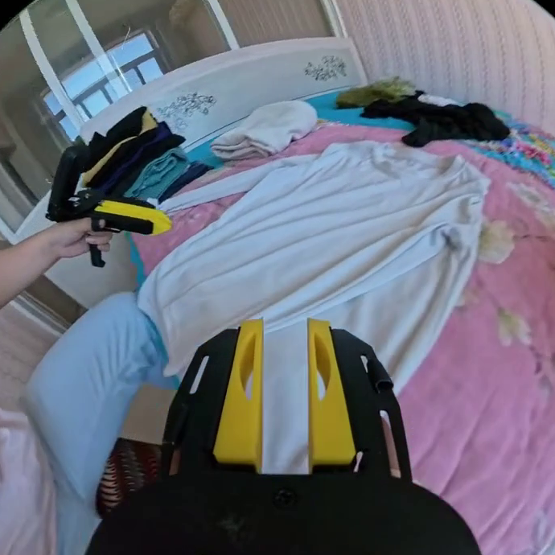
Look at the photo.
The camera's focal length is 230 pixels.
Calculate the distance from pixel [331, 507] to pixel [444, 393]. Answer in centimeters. 20.6
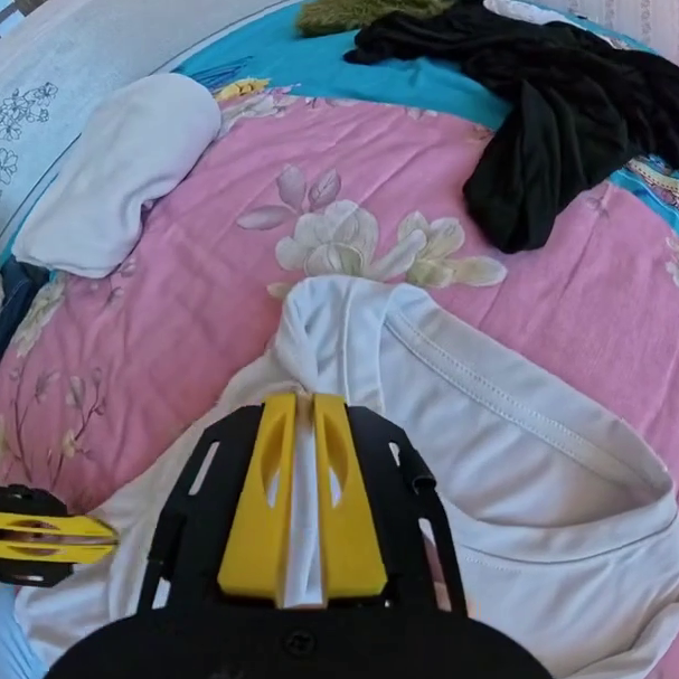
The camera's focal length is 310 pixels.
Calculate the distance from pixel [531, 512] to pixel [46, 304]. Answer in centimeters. 65.7
